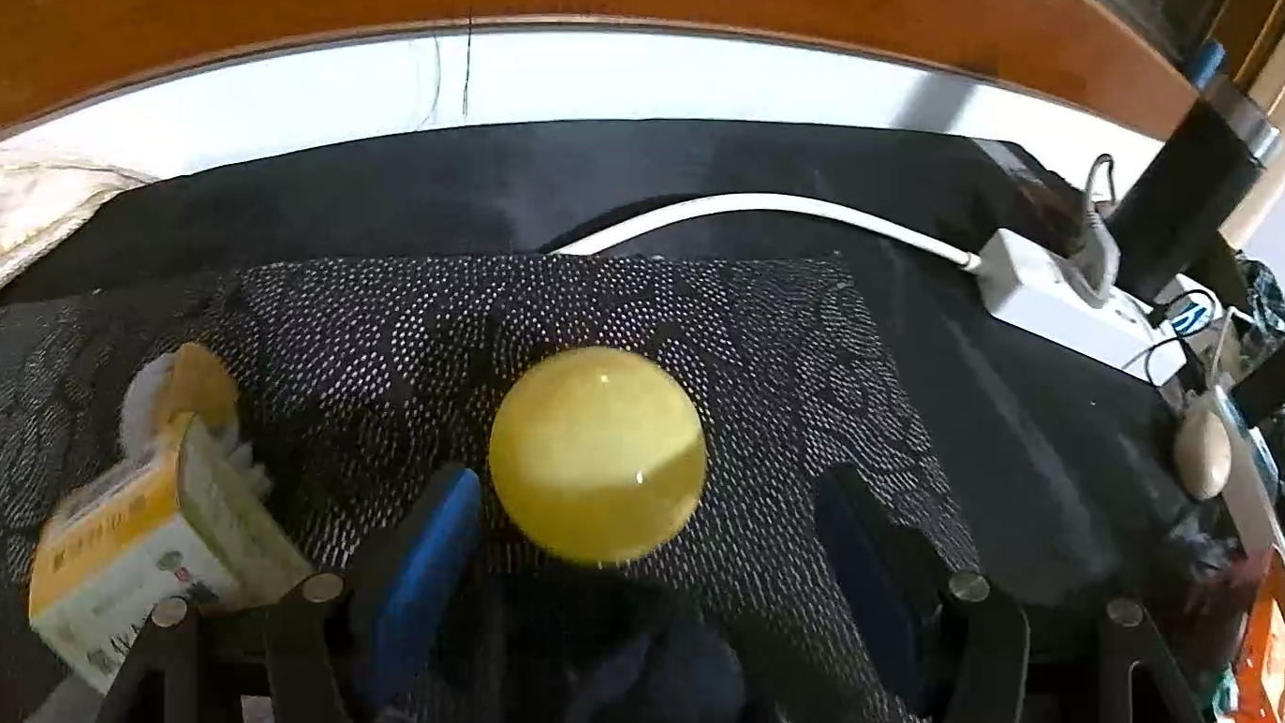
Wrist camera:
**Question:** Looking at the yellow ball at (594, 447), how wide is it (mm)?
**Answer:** 50 mm

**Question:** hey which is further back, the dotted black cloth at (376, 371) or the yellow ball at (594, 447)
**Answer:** the dotted black cloth

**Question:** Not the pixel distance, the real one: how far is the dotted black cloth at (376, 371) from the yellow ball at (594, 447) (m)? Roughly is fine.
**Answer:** 0.09 m

